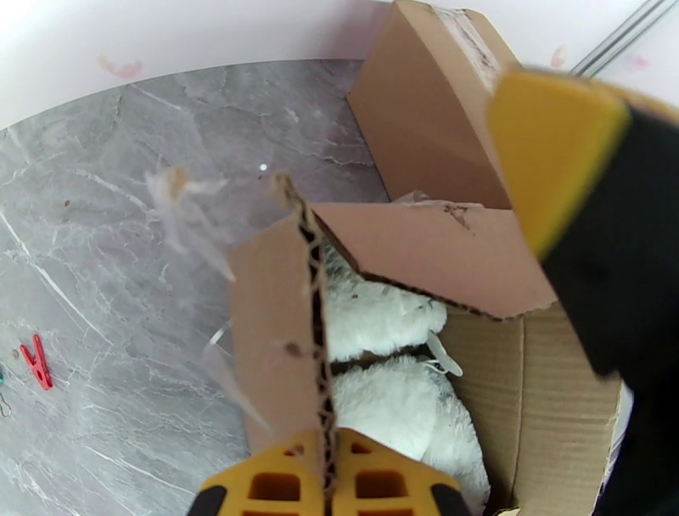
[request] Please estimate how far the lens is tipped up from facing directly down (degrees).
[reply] 22°
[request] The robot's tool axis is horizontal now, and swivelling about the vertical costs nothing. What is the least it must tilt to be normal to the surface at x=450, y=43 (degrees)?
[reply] 89°
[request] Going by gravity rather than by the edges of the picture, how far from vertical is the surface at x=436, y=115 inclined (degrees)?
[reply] 1°
